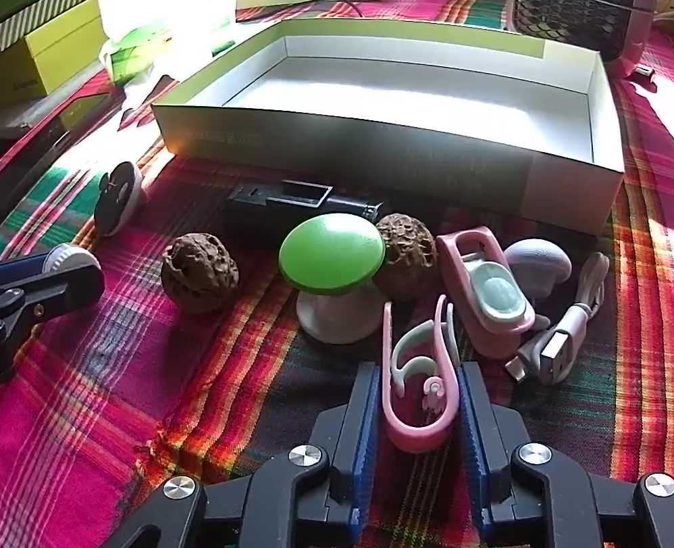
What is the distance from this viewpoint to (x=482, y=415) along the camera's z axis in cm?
8.5

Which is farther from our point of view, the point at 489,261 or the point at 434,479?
the point at 489,261

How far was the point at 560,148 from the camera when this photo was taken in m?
0.192

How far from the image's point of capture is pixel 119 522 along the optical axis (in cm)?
10.8

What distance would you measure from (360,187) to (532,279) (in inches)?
3.67

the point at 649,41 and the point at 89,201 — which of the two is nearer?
the point at 89,201

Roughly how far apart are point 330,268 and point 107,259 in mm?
135

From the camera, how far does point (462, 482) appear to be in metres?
0.106

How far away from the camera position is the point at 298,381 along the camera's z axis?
0.136m

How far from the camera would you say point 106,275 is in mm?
183

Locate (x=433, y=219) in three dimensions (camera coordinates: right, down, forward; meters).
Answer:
(0.041, -0.023, 0.173)

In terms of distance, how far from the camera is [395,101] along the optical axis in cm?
23.9

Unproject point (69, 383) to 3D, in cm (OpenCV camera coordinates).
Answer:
(-11.7, 4.6, 14.7)

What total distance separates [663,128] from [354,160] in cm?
21.5

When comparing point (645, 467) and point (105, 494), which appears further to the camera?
point (105, 494)

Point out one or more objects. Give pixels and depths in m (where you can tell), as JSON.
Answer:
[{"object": "pink U-shaped clip", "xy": [417, 436], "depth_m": 0.097}, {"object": "black case", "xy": [299, 200], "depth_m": 0.163}, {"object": "jar", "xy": [69, 257], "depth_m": 0.152}, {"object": "USB cable", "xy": [559, 342]}, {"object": "green mushroom-shaped knob", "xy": [333, 254], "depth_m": 0.128}, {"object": "pink holder", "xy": [488, 284], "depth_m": 0.121}]

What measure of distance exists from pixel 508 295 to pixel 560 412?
42 millimetres

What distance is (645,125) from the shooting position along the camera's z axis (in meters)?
0.205
